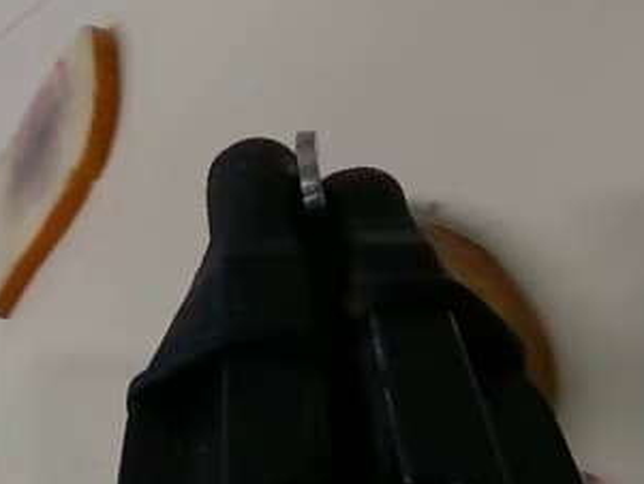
Operator: In this picture, how far from the camera is the point at (x=67, y=189)?
A) 13 cm
B) 62 cm
C) 22 cm
D) 37 cm
Robot: D) 37 cm
Operator: Tell me the distance from the viewpoint to the point at (x=296, y=217).
A) 6 cm
B) 9 cm
C) 18 cm
D) 13 cm
Robot: B) 9 cm
Operator: Could you check which is nearer to the camera, the point at (x=146, y=180) or the point at (x=469, y=172)?
A) the point at (x=469, y=172)
B) the point at (x=146, y=180)
Robot: A) the point at (x=469, y=172)
Operator: how far the point at (x=146, y=180) from the point at (x=67, y=189)
A) 6 cm
B) 3 cm
Robot: A) 6 cm
Operator: How much farther from the camera is the point at (x=131, y=223) than the point at (x=394, y=204)?
A) 40 cm
B) 24 cm
Robot: B) 24 cm
